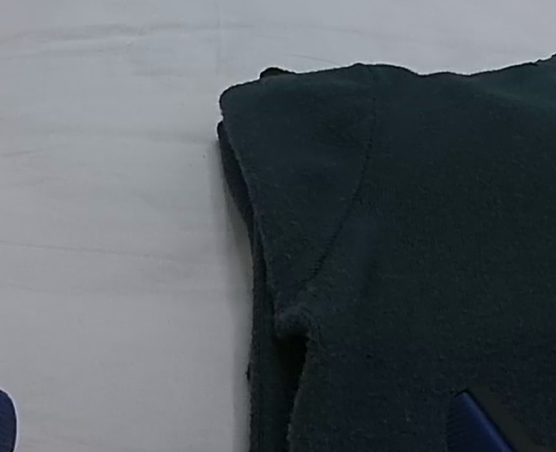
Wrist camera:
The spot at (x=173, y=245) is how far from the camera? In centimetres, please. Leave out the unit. 23.8
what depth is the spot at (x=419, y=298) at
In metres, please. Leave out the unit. 0.190
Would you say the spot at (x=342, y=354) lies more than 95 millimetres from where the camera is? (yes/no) yes
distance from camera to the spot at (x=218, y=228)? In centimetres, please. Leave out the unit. 24.5
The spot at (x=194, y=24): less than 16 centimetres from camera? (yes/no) no
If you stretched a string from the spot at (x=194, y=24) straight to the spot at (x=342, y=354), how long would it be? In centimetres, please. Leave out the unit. 28.0
